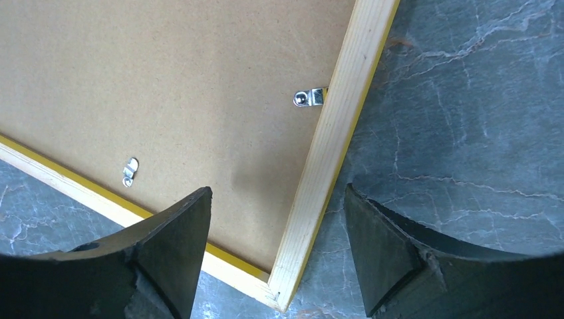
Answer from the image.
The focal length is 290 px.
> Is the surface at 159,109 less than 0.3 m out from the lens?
yes
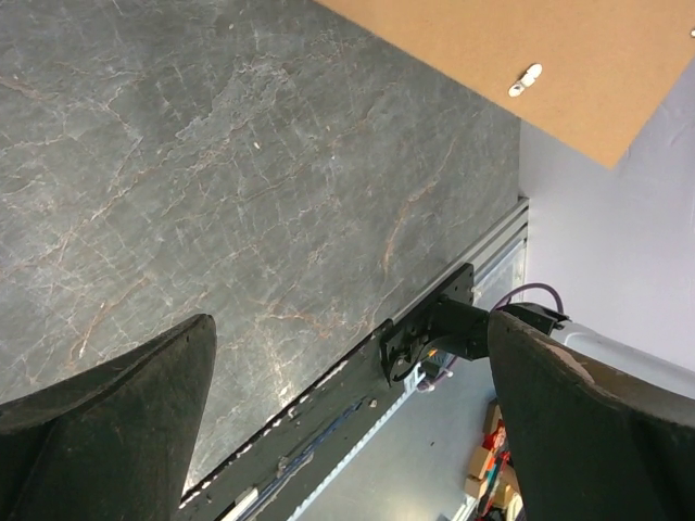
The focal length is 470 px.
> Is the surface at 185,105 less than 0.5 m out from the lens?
yes
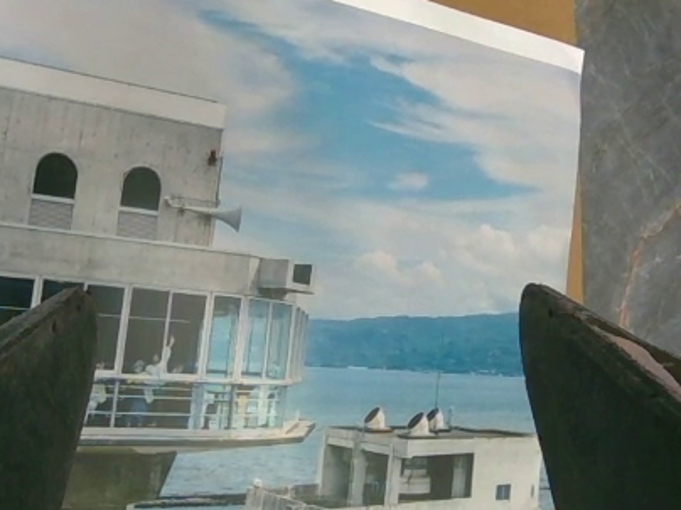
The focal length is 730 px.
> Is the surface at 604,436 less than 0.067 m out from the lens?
no
